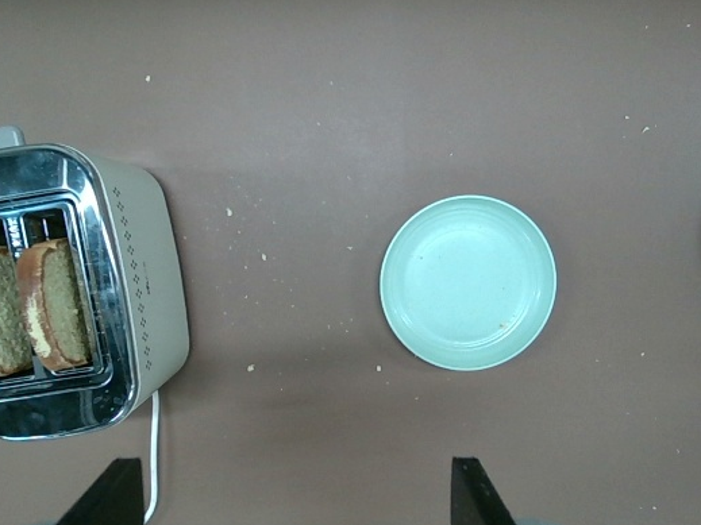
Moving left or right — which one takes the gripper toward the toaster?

left

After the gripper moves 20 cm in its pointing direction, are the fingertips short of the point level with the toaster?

yes

